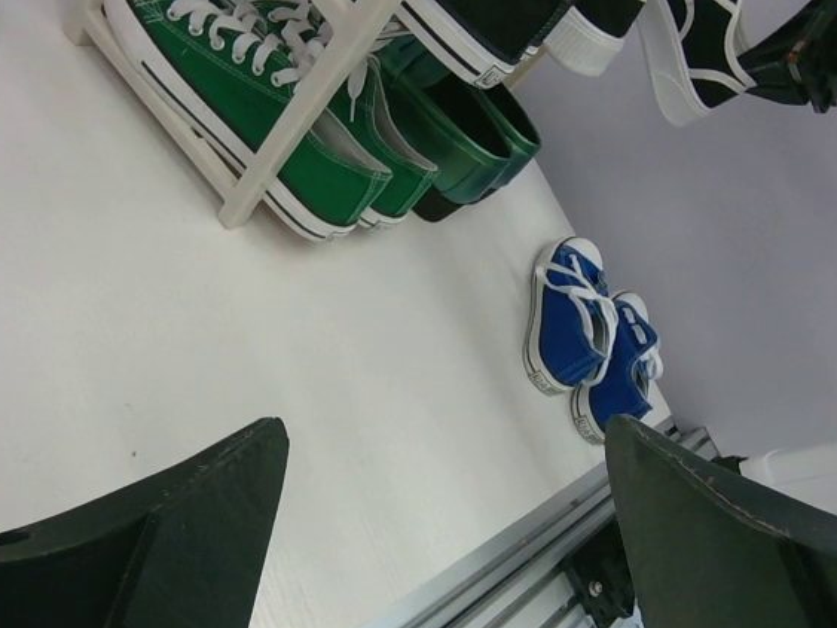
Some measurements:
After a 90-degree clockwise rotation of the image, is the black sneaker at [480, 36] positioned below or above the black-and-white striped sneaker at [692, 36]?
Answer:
above
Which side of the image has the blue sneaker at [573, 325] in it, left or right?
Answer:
right
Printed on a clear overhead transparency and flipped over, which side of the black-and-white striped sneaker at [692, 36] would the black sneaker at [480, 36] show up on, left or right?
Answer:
right
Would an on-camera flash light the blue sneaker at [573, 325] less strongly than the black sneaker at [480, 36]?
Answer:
yes
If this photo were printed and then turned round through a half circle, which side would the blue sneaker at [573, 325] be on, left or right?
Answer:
left
